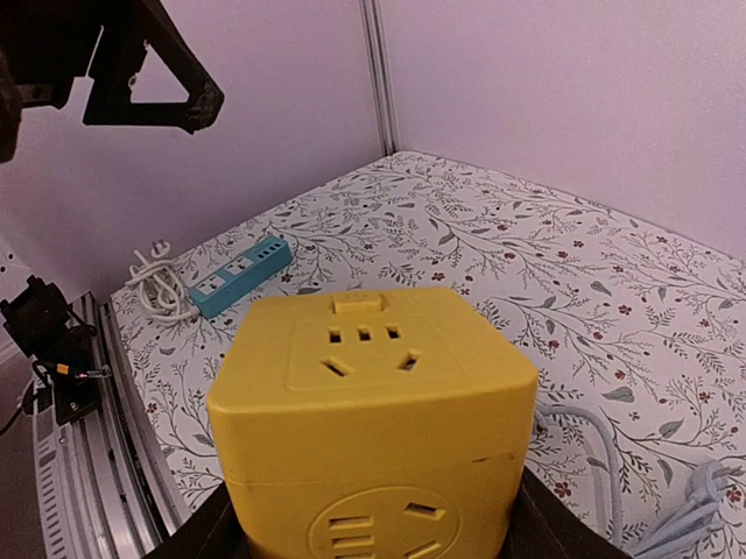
<question>Estimate the straight-line distance from the gripper tips to the yellow cube adapter at (371,412). Reply in plain English.</question>
<answer>Something like 0.046 meters.</answer>
